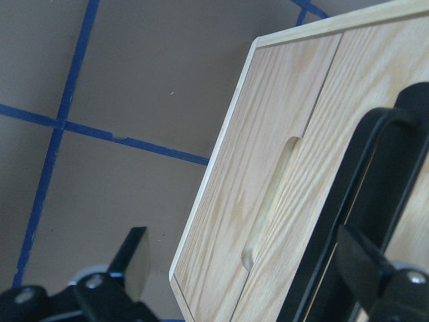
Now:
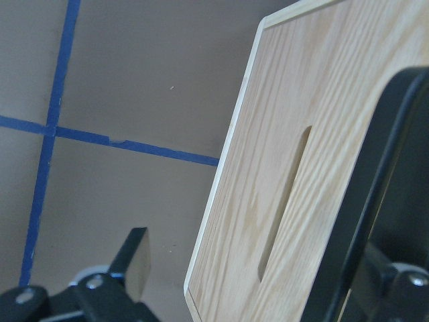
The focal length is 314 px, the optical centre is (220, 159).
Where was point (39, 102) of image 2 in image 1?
[52, 98]
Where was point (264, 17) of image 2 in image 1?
[257, 37]
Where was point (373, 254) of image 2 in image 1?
on the gripper
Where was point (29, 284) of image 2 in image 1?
[28, 264]
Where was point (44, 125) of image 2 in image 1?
[54, 119]
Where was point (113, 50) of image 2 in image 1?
[122, 56]
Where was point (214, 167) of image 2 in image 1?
[204, 166]
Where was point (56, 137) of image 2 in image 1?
[64, 131]
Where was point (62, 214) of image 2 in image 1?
[63, 201]
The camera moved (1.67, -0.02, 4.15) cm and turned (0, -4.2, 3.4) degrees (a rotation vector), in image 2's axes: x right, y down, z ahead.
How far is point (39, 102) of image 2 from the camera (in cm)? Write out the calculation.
Same point in image 1: (52, 98)
Lens distortion: small
With the camera's turn undone = (52, 98) rotated by (0, 4.2, -3.4) degrees = (77, 109)
Shift in x = 77 − 39 = 38 px
Pixels from centre = 77 − 220 = -143 px
Depth = (focal length × move right − pixels from centre × move ahead) ÷ shift = (314 × 1.67 − (-143) × 4.15) ÷ 38 = (524.38 − (-593.45)) ÷ 38 = 1117.83 ÷ 38 = 29.4 cm
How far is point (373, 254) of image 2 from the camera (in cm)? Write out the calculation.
Same point in image 1: it moves with the camera, so can't triangulate
Depth ≈ 11.7 cm
